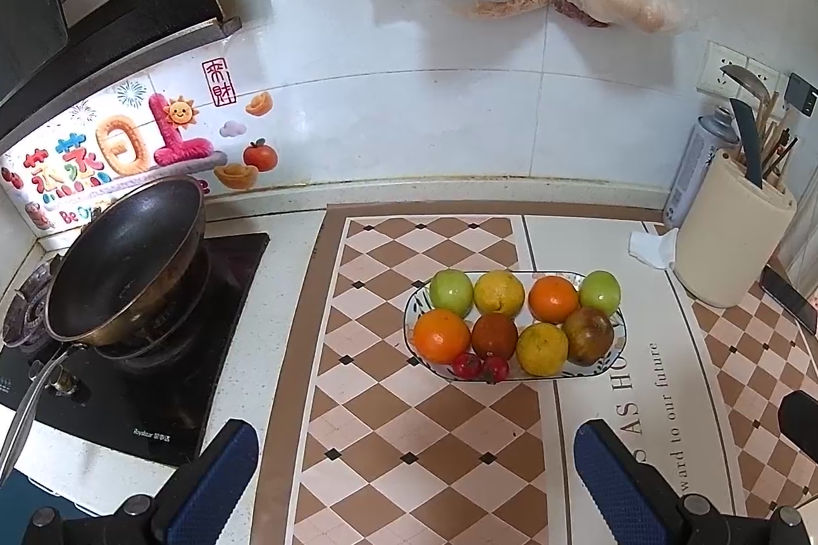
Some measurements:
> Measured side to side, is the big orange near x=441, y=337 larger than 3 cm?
yes
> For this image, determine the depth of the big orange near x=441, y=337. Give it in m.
about 0.412 m
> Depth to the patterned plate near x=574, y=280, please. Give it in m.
about 0.489 m
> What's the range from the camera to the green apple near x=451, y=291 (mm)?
about 453 mm
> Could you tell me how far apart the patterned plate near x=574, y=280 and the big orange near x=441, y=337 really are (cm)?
about 21.3 cm
